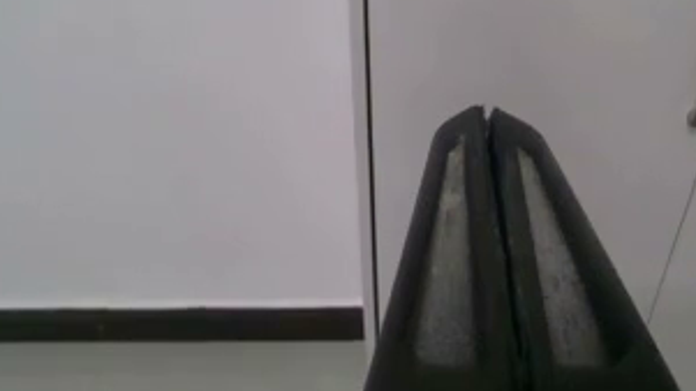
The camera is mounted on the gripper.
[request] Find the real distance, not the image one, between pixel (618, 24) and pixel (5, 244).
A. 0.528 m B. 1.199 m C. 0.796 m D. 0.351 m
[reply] C
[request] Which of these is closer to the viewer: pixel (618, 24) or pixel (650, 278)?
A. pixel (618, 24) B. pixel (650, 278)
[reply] A
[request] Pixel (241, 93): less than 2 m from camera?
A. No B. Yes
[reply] B
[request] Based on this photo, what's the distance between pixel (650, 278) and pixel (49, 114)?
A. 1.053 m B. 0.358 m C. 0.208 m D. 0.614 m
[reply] D
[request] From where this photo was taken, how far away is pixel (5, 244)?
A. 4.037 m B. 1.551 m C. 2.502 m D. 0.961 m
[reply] D
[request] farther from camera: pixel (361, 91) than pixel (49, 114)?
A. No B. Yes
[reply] A
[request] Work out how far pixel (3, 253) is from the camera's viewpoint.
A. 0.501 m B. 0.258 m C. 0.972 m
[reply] C
